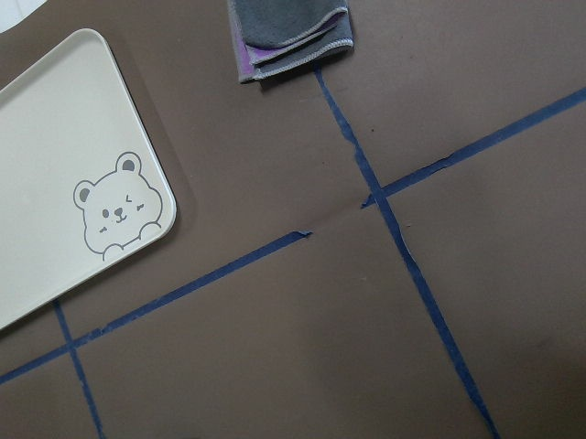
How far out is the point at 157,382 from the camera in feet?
1.503

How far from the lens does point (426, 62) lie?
1.252 ft

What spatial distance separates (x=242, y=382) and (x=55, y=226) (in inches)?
11.46

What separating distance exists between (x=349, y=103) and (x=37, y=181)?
1.270 ft

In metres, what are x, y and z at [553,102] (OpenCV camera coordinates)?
(0.215, -0.096, 0.350)

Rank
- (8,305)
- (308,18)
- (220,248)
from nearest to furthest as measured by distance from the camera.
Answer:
(308,18) < (220,248) < (8,305)

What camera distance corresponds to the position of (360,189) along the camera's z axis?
0.397 meters

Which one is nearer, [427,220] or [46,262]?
[427,220]

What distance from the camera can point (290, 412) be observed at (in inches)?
16.20

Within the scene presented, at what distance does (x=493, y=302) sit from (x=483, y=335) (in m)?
0.030

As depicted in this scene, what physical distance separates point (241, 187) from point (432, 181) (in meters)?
0.186

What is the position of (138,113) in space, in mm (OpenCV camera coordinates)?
(-174, -117, 474)

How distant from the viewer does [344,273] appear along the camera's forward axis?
399 millimetres

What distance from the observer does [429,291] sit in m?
0.375

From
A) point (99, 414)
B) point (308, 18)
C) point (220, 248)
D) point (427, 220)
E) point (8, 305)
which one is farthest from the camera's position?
point (8, 305)

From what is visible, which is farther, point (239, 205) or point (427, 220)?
point (239, 205)

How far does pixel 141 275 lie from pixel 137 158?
13.0cm

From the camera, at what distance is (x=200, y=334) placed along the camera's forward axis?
0.443 m

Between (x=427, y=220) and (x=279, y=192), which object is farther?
(x=279, y=192)

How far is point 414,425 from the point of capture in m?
0.376

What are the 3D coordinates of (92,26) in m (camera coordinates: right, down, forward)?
(-0.238, -0.226, 0.498)

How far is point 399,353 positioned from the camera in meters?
0.382

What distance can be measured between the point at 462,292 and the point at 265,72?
276 mm
